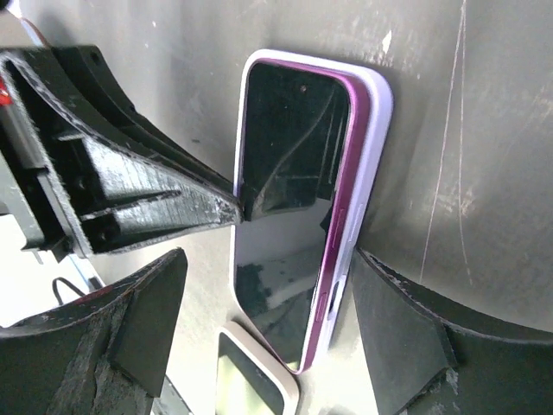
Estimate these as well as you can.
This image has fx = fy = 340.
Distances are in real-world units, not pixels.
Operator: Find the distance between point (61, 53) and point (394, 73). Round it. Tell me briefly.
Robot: About 15 cm.
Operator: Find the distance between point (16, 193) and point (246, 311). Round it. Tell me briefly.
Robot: About 13 cm.
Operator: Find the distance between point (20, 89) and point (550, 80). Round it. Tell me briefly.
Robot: About 18 cm.
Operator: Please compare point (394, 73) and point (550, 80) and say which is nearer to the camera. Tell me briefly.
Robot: Going with point (550, 80).
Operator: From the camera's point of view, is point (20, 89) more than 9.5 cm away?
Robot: yes
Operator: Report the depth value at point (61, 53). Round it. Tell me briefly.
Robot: It's 16 cm away.
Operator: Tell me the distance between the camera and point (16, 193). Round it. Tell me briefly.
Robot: Approximately 15 cm.
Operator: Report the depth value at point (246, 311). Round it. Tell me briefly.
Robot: Somewhere near 21 cm.
